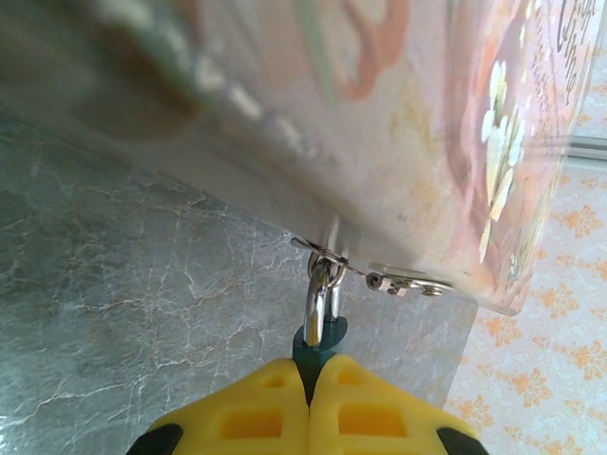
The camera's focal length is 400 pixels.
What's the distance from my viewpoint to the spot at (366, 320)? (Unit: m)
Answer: 0.262
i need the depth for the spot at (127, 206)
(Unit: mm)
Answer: 108
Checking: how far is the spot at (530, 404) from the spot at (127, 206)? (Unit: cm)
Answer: 68.0
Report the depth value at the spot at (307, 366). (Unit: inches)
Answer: 3.4
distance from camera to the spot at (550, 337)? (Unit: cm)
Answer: 61.7
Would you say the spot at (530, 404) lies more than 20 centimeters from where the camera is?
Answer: yes
